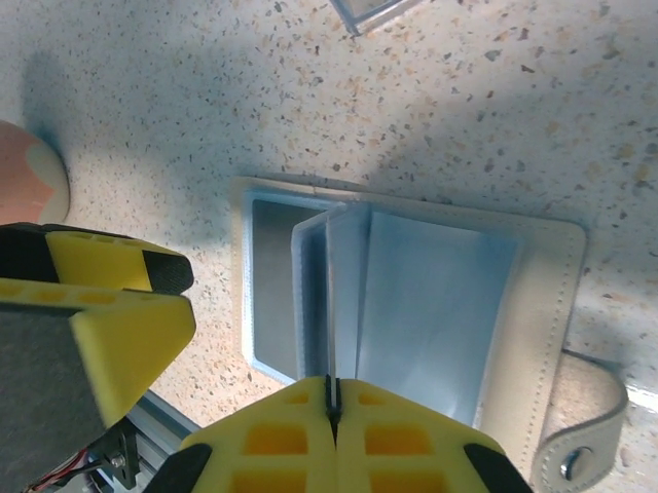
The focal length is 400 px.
**What distance separates the spot at pixel 436,427 from the camera?**
~68 mm

**Compare the depth of the spot at pixel 219,439 and the spot at pixel 55,158; which is closer to the camera?**
the spot at pixel 219,439

**What's the depth of the spot at pixel 135,298 in this frame?**
~123 mm

**i need the depth for the spot at pixel 19,255**
~170 mm

**distance camera the spot at pixel 96,346**
~107 mm

